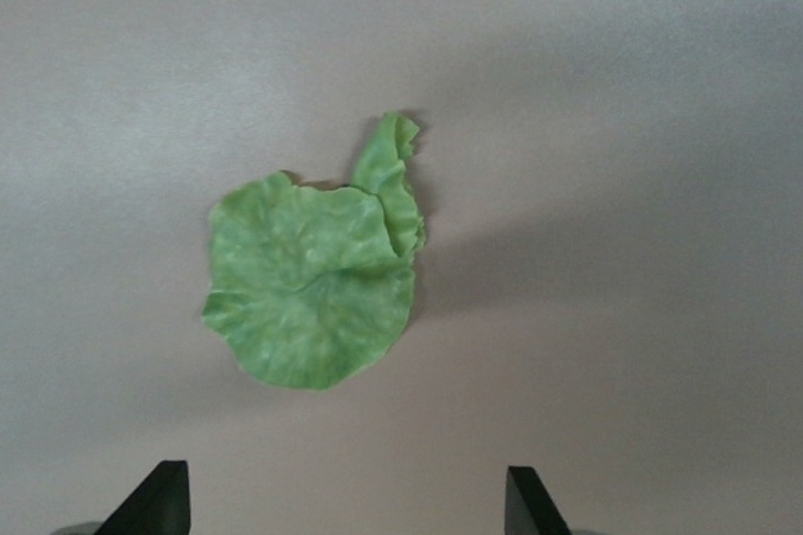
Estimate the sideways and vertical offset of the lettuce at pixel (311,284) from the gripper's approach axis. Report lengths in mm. left 24 millimeters, up 55 millimeters
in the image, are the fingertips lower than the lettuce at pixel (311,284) yes
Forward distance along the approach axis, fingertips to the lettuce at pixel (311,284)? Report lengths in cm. 10.4 centimeters
